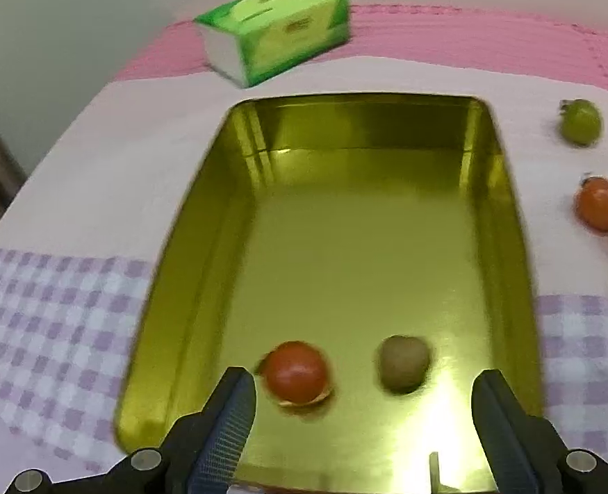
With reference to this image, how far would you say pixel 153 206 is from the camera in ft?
0.99

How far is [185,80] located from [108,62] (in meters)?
0.34

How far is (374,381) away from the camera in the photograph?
0.648 ft

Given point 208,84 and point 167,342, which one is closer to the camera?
point 167,342

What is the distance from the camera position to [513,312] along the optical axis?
187 millimetres

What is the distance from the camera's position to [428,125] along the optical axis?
271 mm

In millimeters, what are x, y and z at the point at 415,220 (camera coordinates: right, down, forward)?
(67, -16, 252)

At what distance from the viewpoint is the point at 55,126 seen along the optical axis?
796mm

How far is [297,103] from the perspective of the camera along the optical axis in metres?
0.28

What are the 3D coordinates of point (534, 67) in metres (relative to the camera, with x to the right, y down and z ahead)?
(0.219, -0.180, 0.347)

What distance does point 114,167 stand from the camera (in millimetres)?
343

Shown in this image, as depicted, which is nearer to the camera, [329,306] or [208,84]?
[329,306]

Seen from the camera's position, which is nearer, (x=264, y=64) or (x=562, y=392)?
(x=562, y=392)

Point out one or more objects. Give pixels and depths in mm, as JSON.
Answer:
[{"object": "brownish fruit", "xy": [402, 363], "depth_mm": 181}, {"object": "gold tin", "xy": [488, 180], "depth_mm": 241}, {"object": "red tomato", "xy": [294, 372], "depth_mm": 182}]

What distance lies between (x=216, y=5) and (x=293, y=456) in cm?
56.1

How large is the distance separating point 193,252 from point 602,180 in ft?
0.82

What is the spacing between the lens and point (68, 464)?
0.19 meters

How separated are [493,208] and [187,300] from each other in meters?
0.18
